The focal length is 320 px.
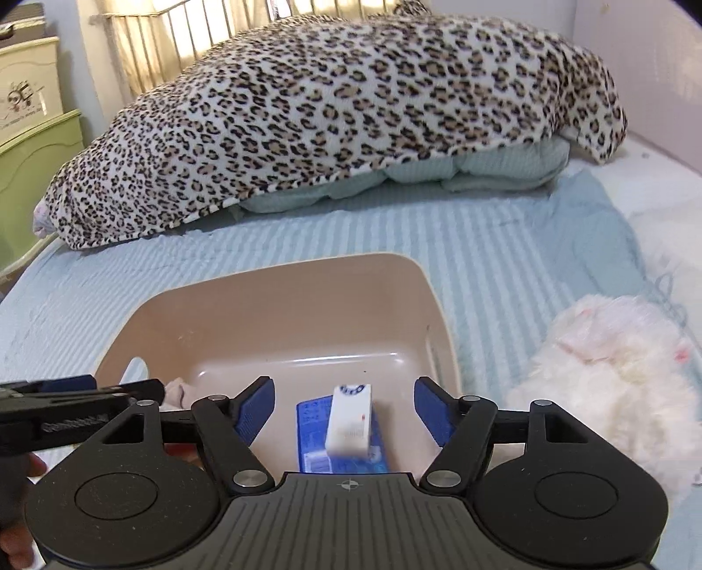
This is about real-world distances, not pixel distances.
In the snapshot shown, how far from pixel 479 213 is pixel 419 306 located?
1.069ft

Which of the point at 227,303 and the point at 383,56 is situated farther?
the point at 383,56

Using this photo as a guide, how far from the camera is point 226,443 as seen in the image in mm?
70

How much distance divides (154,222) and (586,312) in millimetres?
771

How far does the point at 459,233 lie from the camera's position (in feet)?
1.548

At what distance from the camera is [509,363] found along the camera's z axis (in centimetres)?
29.7

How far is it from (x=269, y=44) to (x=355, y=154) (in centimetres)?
31.6

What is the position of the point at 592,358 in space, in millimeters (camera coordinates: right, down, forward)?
(179, 37, 192)

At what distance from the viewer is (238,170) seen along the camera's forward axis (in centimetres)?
53.8

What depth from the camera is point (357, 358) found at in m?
0.339

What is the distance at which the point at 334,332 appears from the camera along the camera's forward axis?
0.331 m

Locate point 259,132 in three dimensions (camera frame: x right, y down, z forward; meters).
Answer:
(-0.153, -0.299, 0.489)

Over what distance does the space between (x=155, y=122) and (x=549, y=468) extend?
2.568 ft

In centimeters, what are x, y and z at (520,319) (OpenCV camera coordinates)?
(19.4, 1.4, 33.7)

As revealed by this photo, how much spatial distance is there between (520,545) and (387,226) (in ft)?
1.678

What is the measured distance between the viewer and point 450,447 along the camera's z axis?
6.9cm

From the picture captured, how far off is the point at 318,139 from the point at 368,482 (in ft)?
1.768

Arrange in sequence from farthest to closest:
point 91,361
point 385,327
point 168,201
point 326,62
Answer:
point 168,201, point 326,62, point 91,361, point 385,327

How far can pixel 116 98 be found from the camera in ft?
3.376

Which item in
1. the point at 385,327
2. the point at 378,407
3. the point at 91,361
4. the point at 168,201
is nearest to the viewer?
the point at 378,407

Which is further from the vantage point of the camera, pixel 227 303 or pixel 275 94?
pixel 275 94

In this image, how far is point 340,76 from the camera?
1.416 feet

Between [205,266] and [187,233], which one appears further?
[187,233]
